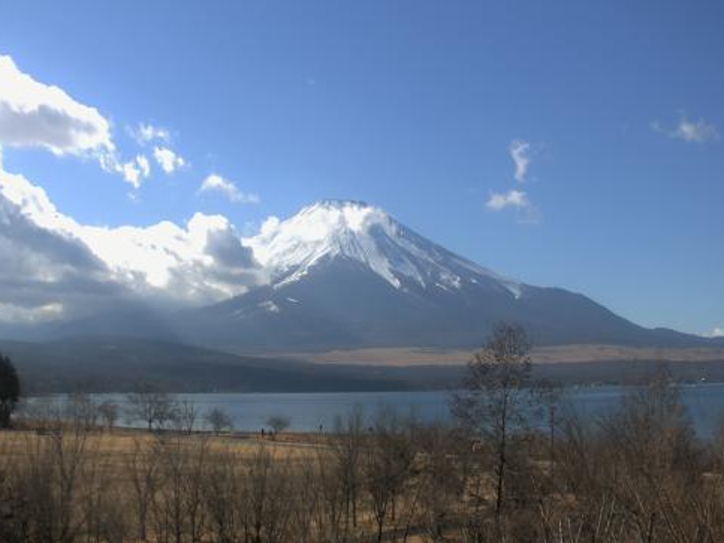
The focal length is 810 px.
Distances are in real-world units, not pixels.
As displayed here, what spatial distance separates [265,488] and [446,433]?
16878 mm

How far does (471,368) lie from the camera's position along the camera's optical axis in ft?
106

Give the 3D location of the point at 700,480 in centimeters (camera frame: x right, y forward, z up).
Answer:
(348, 849, -215)

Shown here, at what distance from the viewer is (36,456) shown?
1917cm

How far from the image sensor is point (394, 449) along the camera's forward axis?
110 feet

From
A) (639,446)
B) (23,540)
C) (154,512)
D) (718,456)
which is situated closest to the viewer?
(718,456)

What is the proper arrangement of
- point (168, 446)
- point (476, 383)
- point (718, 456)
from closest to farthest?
point (718, 456), point (168, 446), point (476, 383)

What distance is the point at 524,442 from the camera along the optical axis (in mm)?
29886

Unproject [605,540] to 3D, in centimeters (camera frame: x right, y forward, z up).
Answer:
(173, 588, -192)

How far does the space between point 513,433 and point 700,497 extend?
25.2 m

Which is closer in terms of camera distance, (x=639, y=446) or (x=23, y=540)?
(x=639, y=446)

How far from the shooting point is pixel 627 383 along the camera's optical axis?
29225mm

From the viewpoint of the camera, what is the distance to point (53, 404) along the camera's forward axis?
87.9ft

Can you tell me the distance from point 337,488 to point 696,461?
14.6 m

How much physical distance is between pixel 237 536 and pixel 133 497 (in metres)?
3.57

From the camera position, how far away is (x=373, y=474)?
30461mm

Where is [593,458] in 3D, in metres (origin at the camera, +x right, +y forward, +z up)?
(4.85, 17.27, -3.93)

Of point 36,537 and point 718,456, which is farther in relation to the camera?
point 36,537

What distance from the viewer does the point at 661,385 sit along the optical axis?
22.4 meters

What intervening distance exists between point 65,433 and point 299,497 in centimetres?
775

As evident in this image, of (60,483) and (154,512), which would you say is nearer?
(60,483)

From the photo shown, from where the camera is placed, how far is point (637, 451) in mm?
10517

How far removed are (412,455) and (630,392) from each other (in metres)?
12.0
